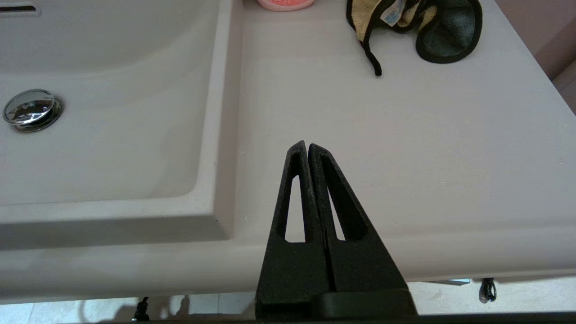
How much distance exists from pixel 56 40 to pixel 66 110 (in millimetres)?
110

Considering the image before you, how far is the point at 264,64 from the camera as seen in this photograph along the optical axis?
13.59 inches

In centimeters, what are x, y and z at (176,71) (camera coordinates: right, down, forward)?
(-14.4, -11.9, 36.9)

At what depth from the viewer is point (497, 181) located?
0.858 ft

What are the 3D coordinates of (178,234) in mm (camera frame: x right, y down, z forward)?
(-86, 55, 224)

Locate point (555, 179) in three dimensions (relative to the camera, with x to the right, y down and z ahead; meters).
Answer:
(0.245, 0.014, 0.261)

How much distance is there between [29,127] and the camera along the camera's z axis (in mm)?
369

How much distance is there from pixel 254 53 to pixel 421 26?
20.0cm

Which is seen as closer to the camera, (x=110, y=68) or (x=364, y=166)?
(x=364, y=166)

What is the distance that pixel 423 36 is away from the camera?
13.16 inches

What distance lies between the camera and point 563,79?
61.8cm

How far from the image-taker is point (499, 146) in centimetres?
28.0

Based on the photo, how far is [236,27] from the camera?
33.2 cm

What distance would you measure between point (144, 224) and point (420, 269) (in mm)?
216

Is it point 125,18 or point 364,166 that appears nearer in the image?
point 364,166

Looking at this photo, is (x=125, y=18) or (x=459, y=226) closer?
(x=459, y=226)

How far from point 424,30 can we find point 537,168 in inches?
7.42

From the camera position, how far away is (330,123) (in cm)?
29.5

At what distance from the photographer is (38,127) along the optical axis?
0.37m

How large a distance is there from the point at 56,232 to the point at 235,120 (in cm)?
17.0

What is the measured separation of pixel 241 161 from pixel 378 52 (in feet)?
0.70
